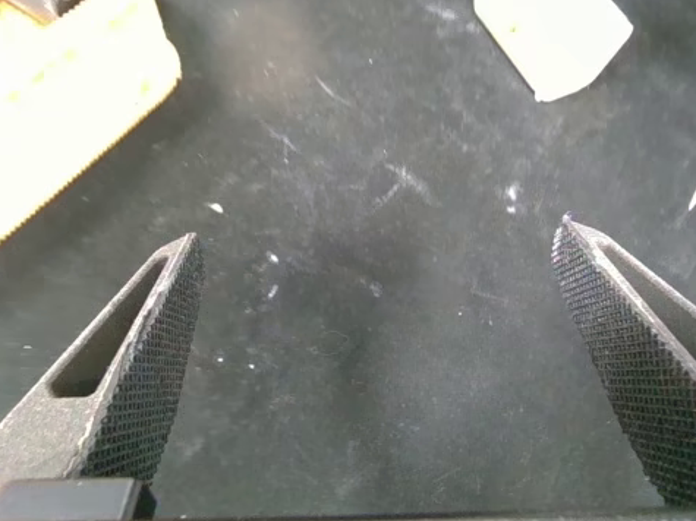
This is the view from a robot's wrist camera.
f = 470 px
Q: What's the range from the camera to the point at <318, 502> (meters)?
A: Approximately 0.191 meters
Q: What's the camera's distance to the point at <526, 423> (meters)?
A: Approximately 0.210 meters
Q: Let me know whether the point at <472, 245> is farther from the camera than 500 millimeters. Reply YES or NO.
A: NO
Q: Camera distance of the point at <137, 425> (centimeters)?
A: Approximately 8.1 centimeters
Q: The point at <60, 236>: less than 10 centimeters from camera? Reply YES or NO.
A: NO
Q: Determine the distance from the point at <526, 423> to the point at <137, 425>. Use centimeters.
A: Approximately 17.9 centimeters
